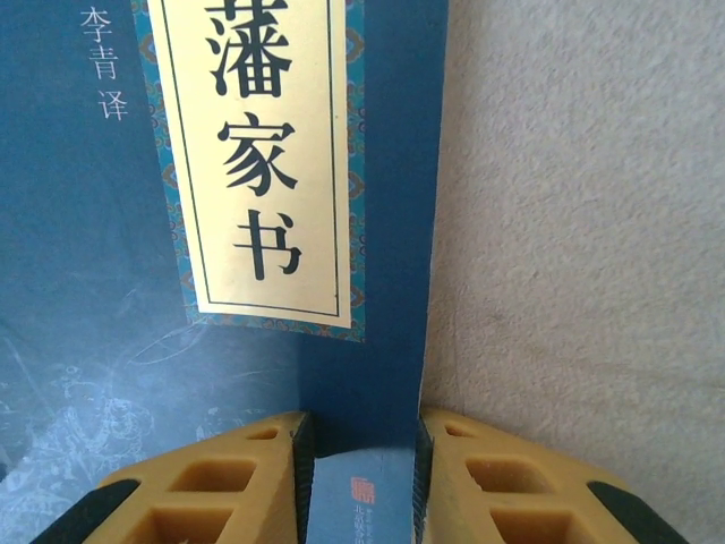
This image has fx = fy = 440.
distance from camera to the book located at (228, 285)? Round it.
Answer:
8 centimetres.
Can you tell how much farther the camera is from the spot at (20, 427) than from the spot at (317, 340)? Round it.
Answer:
4 centimetres.
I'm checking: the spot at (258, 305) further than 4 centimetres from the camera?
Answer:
Yes.
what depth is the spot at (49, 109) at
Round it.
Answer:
8 centimetres.
